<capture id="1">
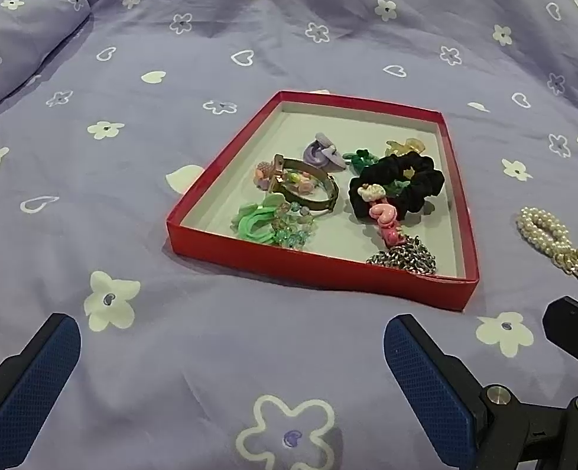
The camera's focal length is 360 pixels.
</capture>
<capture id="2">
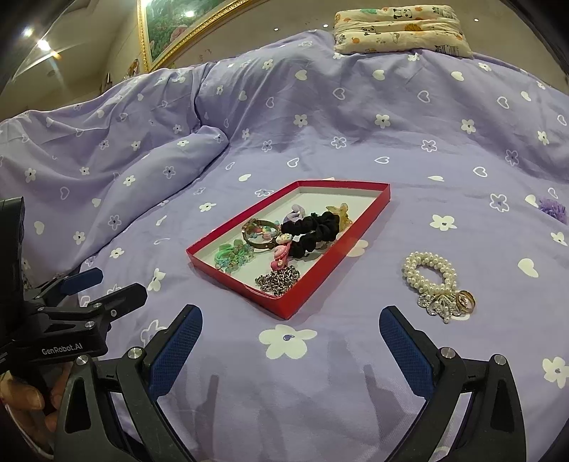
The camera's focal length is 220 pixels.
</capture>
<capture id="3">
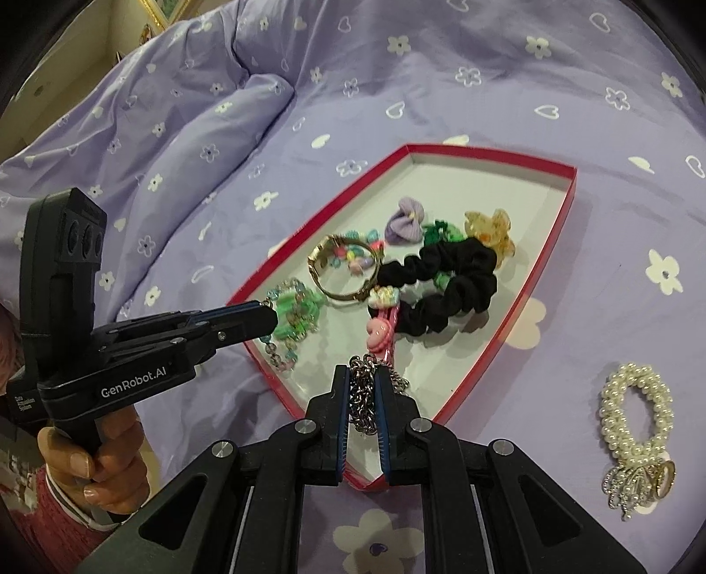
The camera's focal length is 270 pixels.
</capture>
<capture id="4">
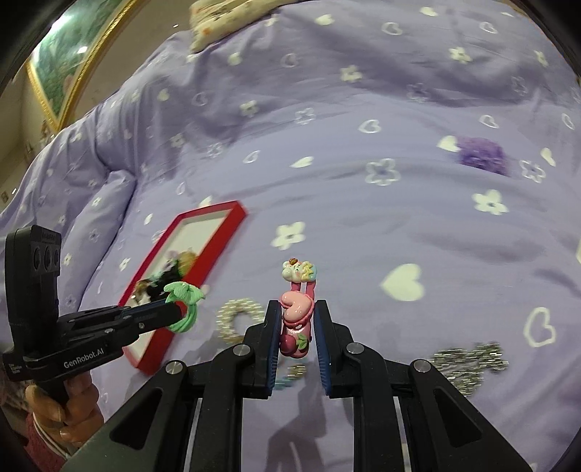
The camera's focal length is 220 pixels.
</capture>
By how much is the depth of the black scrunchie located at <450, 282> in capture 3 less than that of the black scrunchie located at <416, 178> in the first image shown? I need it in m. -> 0.143 m
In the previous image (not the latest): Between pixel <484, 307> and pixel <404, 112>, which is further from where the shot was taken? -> pixel <404, 112>
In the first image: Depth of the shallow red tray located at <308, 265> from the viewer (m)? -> 0.225 m
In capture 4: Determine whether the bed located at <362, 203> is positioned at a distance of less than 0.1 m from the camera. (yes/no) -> no
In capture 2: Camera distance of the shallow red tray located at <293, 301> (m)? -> 0.192 m
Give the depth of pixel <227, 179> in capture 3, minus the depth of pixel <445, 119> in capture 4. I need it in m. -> 0.250 m
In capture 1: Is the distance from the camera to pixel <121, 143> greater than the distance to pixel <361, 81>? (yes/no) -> no
